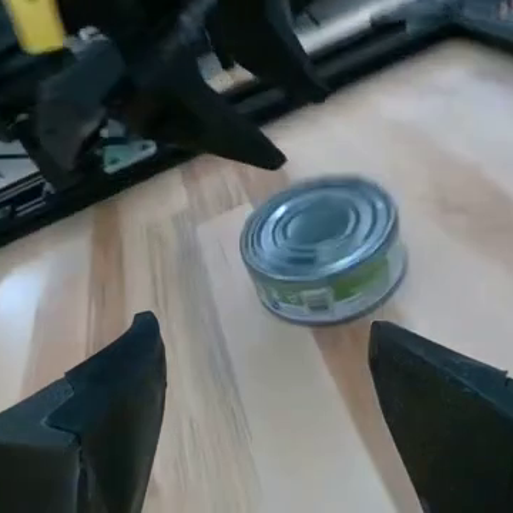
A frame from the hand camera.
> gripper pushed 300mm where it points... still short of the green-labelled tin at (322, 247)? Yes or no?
No.
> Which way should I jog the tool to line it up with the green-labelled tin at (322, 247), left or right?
Right.
